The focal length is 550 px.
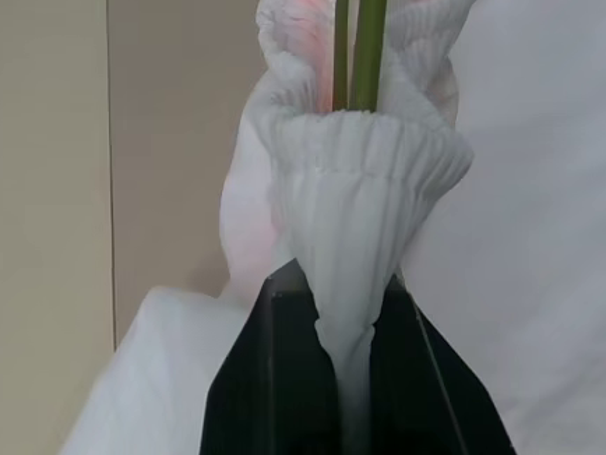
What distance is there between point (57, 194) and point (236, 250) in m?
0.259

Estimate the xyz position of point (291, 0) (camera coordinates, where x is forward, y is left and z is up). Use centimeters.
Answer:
(11.6, 0.2, 4.7)

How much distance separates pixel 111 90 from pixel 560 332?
11.87 inches

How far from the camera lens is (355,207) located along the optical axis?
6.7 centimetres

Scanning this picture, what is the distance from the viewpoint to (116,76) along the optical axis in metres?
0.365

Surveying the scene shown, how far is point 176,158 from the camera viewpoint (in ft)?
1.038

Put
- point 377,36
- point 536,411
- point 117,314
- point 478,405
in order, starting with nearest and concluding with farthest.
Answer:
point 478,405, point 377,36, point 536,411, point 117,314

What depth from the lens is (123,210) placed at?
1.043 ft

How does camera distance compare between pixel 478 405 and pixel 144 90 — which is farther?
pixel 144 90

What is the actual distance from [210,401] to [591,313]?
19.5 centimetres

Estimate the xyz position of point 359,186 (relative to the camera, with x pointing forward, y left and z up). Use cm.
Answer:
(6.7, -0.7, 0.5)

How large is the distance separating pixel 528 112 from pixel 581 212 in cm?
5.1

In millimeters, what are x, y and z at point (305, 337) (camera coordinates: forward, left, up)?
(63, 0, -13)

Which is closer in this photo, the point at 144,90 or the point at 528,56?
the point at 528,56

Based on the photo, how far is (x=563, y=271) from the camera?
0.221 meters

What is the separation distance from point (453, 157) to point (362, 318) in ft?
0.079

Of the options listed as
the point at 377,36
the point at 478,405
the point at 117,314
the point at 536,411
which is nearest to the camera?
the point at 478,405

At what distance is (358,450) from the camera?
63 mm

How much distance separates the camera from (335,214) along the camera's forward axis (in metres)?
0.067

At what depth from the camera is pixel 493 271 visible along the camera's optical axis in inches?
8.98

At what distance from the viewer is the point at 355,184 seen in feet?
0.219

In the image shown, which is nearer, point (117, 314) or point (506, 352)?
point (506, 352)
